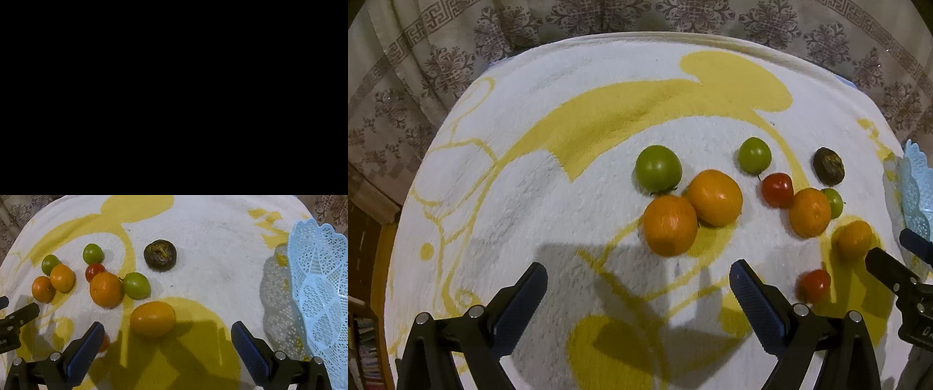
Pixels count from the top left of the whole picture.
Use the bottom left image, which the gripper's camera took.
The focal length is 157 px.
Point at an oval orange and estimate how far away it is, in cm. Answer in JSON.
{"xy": [152, 318], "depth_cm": 13.3}
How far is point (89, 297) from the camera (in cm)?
18.4
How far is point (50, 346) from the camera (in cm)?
15.4
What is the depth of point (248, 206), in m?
0.212
